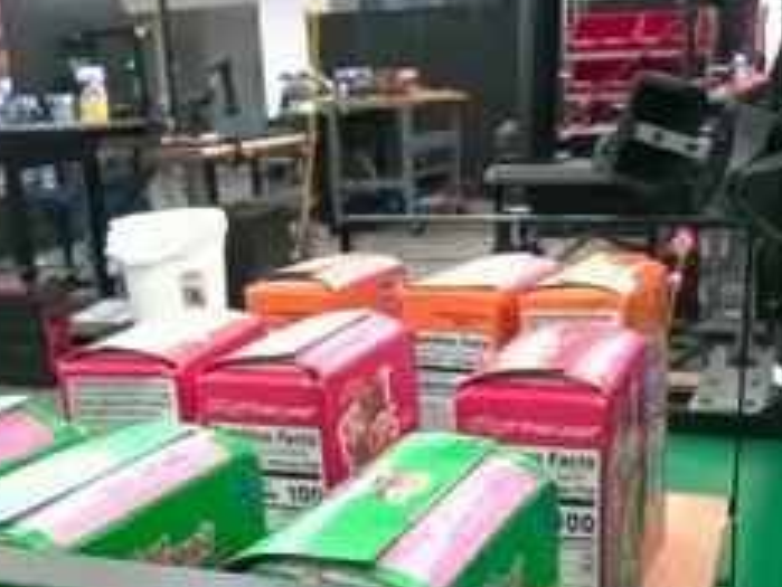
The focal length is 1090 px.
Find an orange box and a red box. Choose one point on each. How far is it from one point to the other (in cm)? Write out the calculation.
Orange box: at (344, 283), depth ≈ 44.1 cm
Red box: at (307, 394), depth ≈ 30.6 cm
Offset across the image ≈ 5.2 cm
Depth offset = 44.1 − 30.6 = 13.5 cm
Distance = √(offset across the image² + depth offset²) = √(5.2² + 13.5²) = 14.5 cm
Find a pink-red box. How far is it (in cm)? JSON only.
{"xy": [129, 377], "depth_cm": 32.8}
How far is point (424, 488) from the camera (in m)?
0.239
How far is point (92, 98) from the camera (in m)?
4.419
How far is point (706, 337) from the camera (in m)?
0.917
